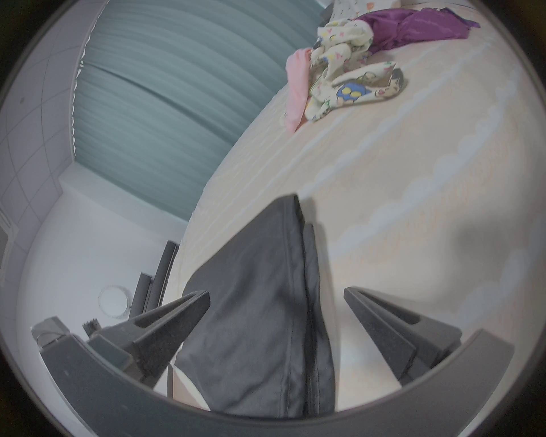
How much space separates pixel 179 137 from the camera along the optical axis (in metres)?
1.332

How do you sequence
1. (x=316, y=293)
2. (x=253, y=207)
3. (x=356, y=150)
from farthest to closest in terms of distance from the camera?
(x=253, y=207)
(x=356, y=150)
(x=316, y=293)

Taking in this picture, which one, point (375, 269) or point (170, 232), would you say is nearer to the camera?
point (375, 269)

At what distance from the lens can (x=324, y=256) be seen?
0.111 meters

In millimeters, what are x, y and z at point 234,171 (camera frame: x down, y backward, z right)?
(-182, -539, -147)

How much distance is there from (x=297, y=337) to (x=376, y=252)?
0.075 m

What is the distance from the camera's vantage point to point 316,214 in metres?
0.135

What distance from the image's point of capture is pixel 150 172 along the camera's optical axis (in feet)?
5.282

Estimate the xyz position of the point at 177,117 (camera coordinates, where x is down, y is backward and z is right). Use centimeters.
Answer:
(-104.2, -116.2, -98.1)

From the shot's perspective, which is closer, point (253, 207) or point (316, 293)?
point (316, 293)

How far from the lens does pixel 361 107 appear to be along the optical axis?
141 mm

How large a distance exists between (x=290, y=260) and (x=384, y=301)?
0.072 m

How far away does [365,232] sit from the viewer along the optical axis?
0.093 metres

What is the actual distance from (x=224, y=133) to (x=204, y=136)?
231 millimetres

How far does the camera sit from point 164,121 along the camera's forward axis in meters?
1.168

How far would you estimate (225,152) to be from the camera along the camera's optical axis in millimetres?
1531

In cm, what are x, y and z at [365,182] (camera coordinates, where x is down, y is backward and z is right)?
(-3.0, -10.7, 7.6)

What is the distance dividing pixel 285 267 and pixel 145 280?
2.472 m

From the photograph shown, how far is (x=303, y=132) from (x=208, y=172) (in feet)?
5.841

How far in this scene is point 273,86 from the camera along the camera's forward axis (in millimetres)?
1042

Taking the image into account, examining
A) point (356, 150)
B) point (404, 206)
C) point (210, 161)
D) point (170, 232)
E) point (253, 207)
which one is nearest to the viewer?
point (404, 206)
